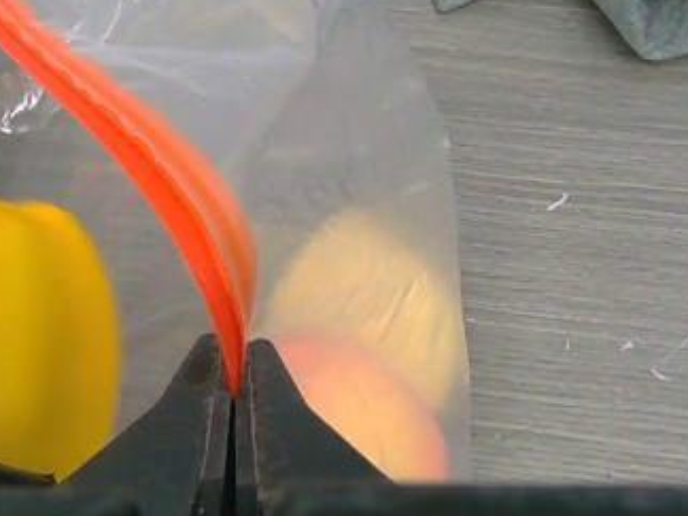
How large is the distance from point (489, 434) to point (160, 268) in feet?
0.537

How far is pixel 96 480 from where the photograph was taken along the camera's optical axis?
82 millimetres

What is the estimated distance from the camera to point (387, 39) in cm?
42.7

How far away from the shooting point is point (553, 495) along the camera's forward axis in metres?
0.036

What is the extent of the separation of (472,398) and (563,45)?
0.184 m

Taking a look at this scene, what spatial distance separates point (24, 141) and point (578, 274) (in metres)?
0.270

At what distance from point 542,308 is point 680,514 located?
0.359 m

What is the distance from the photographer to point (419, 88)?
0.421 m

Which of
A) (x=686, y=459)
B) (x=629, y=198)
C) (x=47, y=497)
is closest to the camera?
(x=47, y=497)

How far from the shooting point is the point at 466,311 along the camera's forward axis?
15.20 inches

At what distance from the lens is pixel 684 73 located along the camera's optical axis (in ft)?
1.398

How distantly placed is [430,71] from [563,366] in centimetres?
15.7

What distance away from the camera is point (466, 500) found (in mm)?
35

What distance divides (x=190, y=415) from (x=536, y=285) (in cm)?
30.6

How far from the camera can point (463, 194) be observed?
0.404 metres

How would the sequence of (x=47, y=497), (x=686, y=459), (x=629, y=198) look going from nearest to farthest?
(x=47, y=497) → (x=686, y=459) → (x=629, y=198)

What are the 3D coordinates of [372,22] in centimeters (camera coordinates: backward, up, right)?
(-42.7, 12.0, 1.4)

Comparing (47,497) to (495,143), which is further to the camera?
(495,143)

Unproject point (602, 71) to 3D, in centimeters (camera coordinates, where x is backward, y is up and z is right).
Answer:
(-42.6, 9.2, 12.6)

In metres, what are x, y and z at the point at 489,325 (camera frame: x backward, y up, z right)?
(-0.384, -0.030, 0.064)

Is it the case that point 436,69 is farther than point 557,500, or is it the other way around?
point 436,69

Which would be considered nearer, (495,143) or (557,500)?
(557,500)

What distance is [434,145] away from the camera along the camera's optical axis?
1.354 feet
